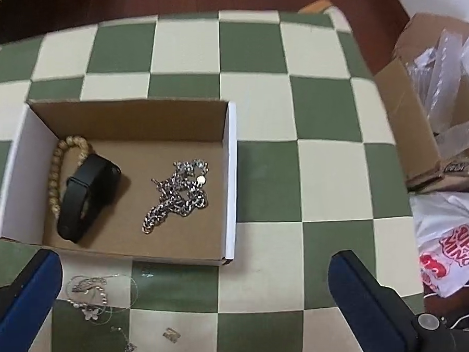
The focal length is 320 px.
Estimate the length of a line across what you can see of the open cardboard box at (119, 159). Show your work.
Real size ≈ 13.2 cm
Endpoints: (116, 258), (121, 100)
Size in pixels = √((121 - 116)² + (258 - 100)²) = 158 px
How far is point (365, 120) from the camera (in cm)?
30.1
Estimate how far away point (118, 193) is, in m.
0.282
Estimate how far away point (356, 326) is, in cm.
7.9
